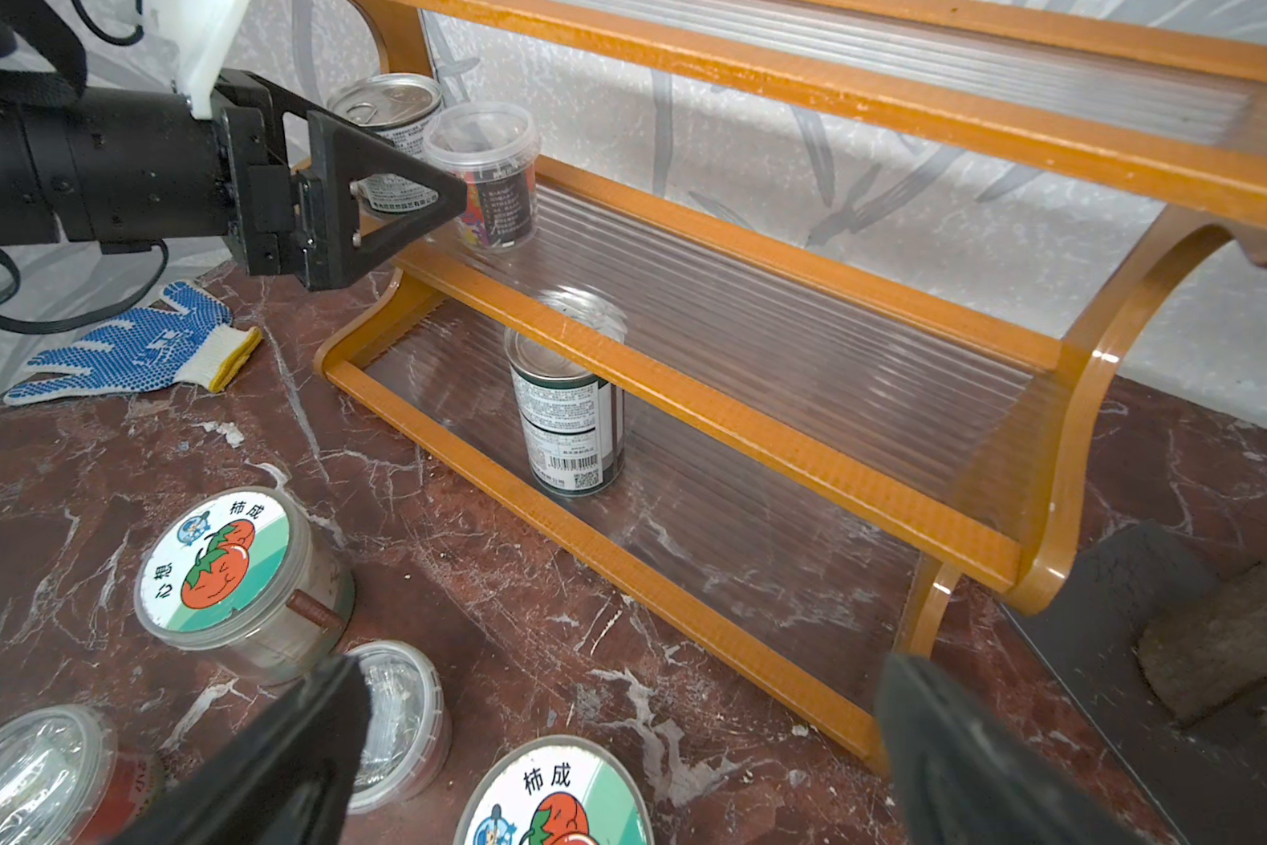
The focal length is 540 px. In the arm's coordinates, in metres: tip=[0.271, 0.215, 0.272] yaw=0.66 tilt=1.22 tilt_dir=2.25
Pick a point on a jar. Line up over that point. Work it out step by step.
Jar: pixel (245, 587)
Spot straight below the gripper: (641, 814)
Gap right in the image ≈ -0.211 m
Gap up in the image ≈ 0.088 m
Image right, in the arm's axes = (cos(yaw), sin(yaw)) = (cos(0.66), sin(0.66)) = (0.790, 0.613)
Image up, in the arm's axes = (-sin(yaw), cos(yaw)) = (-0.613, 0.790)
Move = gap right × image right + gap up × image up = -0.211 × (0.790, 0.613) + 0.088 × (-0.613, 0.790) = (-0.221, -0.060) m
New position = tip + move = (0.271, 0.215) + (-0.221, -0.060) = (0.050, 0.155) m
Length of the move = √((-0.221)² + (-0.060)²) = 0.229 m
Lined up already (within 0.02 m)? 0.229 ≥ 0.02, so no
